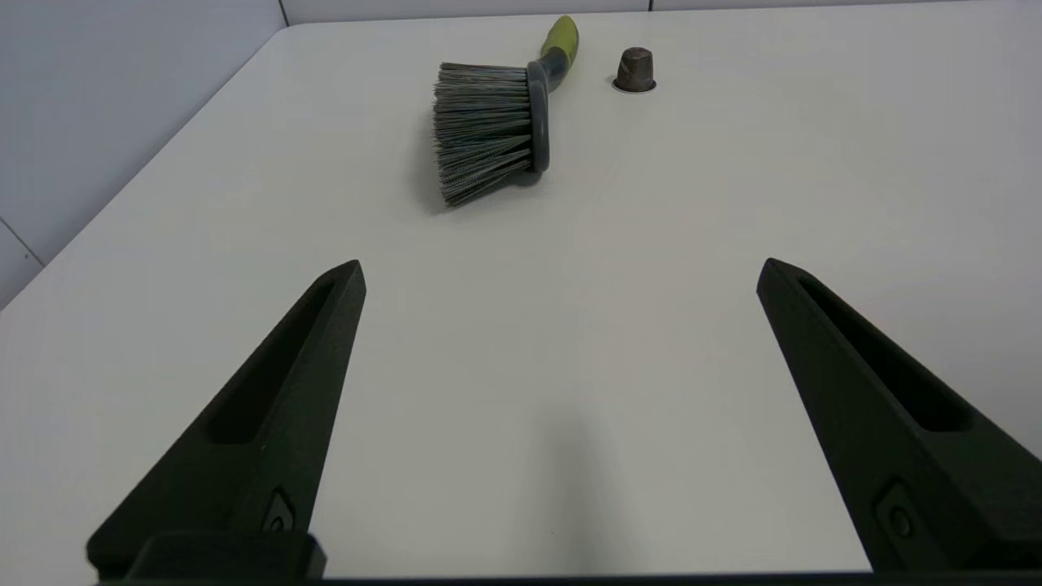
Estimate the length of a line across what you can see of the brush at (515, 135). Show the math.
Real span ≈ 8.3 cm
Edge pixels: (496, 66), (530, 184)
Span in the image = √((530 - 496)² + (184 - 66)²) = 123 px
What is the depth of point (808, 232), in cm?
29.1
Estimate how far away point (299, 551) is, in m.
0.057
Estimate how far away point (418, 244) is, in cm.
29.5
